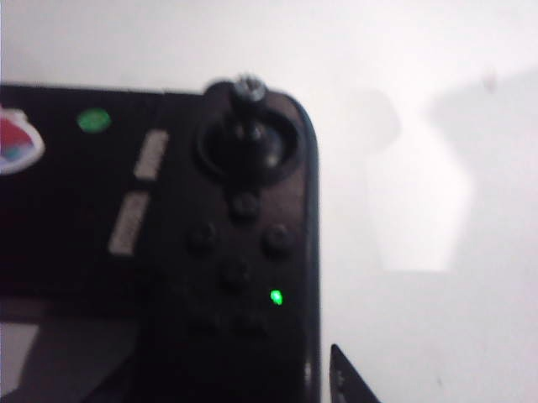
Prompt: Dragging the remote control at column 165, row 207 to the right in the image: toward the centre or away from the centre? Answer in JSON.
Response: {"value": "toward the centre"}

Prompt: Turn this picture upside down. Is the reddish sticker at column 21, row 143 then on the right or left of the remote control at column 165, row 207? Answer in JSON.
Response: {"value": "right"}

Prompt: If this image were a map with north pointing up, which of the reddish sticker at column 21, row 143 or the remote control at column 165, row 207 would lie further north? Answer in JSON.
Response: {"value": "the reddish sticker"}

